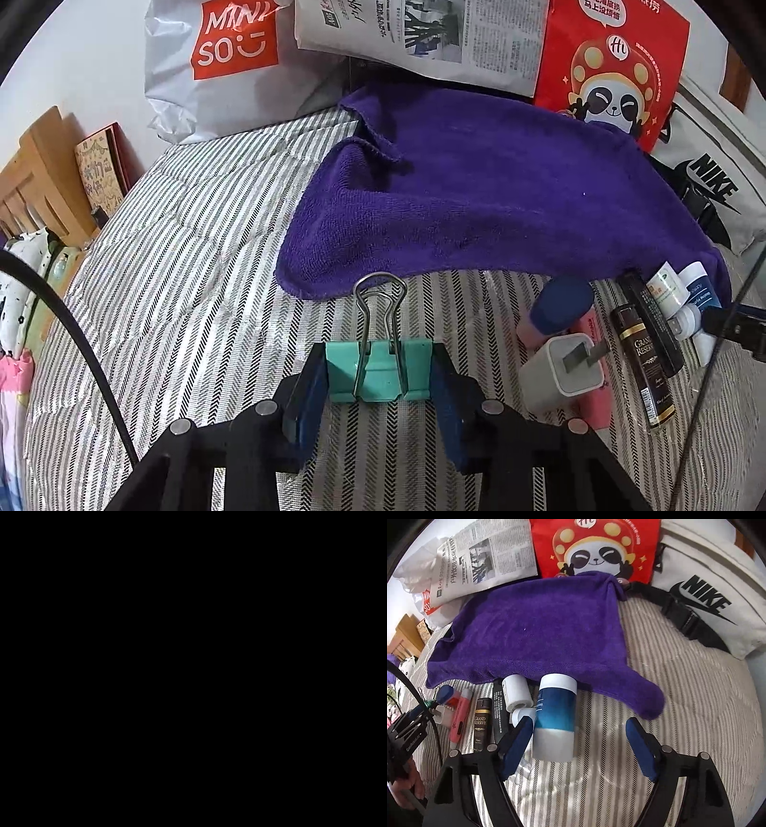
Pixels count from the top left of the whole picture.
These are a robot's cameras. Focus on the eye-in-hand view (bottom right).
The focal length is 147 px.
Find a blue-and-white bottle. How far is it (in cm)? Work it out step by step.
Position in the image: (556, 718)
Edge pixels: (535, 716), (575, 719)
Size in the image = sqrt((575 - 535)^2 + (719 - 716)^2) = 40 px
True size: about 3.3 cm
Distance from the camera = focal length * true size / size in the image = 147 * 3.3 / 40 = 12.1 cm
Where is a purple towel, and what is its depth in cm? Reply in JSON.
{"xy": [534, 637], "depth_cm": 19.4}
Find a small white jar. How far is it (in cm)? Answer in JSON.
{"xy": [517, 693], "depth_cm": 13.1}
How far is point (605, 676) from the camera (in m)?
0.126
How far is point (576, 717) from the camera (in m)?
0.142
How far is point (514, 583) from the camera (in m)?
0.242
